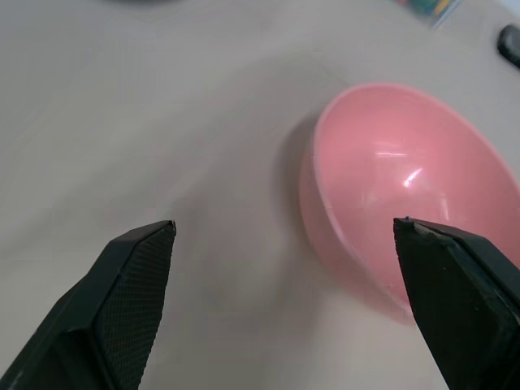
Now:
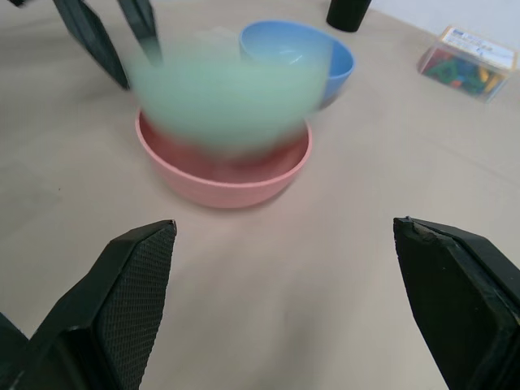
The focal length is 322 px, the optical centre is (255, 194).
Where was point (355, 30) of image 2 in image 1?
out of view
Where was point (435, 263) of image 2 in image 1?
on the gripper
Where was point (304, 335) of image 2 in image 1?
out of view
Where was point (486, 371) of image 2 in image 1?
on the gripper
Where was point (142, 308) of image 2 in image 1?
on the gripper
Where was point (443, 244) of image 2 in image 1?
on the gripper
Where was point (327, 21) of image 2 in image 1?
out of view
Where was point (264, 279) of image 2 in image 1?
out of view
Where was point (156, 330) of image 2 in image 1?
on the gripper
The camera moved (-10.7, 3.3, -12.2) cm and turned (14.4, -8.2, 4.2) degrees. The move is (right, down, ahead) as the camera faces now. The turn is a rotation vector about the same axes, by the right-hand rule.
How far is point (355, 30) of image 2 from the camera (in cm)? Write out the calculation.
Same point in image 1: out of view, so can't triangulate
Depth by eye ≈ 57.5 cm
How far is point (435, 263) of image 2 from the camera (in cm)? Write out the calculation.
Same point in image 1: it moves with the camera, so can't triangulate
Depth by eye ≈ 7.5 cm
